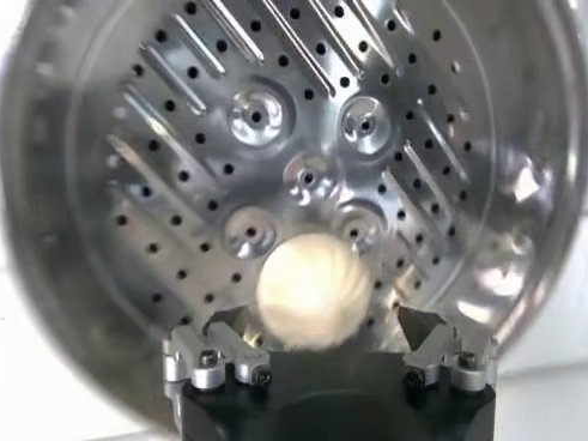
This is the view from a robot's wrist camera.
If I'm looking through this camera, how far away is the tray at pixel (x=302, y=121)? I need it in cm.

24 cm.

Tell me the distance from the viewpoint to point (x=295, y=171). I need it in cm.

25 cm.

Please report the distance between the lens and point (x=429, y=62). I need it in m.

0.25 m.

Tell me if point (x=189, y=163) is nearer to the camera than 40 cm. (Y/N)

Y.

